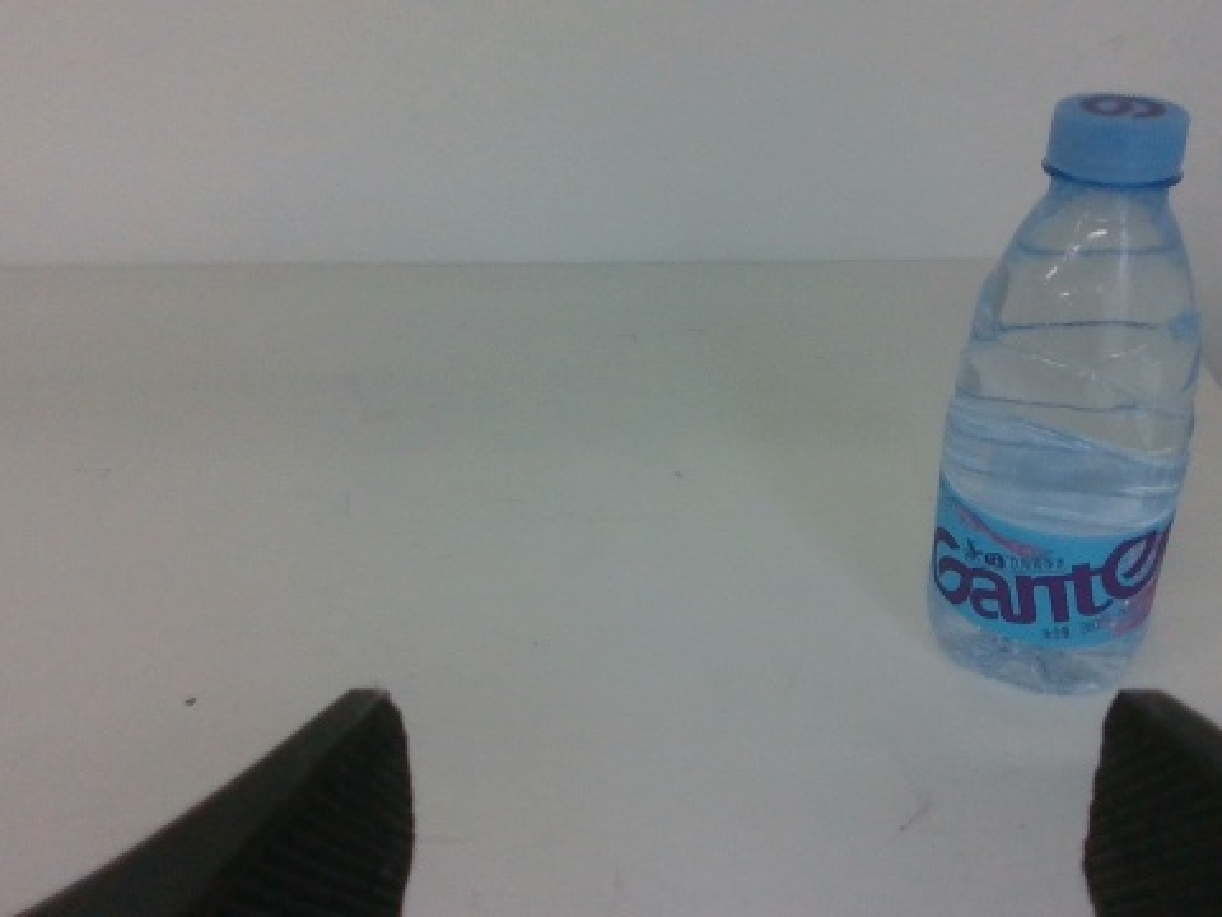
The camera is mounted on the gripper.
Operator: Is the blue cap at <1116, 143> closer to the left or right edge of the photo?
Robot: right
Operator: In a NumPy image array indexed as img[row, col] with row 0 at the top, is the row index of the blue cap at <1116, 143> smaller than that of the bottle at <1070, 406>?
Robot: yes
